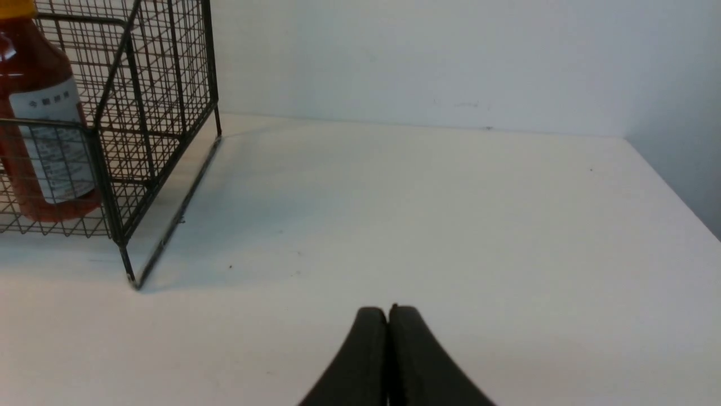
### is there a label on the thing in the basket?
yes, there's a pale label on it.

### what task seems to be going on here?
it's hard to say for sure, but it may involve putting things into or taking them out of the wire basket.

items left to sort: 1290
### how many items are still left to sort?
1290 items

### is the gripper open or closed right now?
it looks closed, with its two dark fingers together.

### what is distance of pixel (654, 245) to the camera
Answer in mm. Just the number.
426

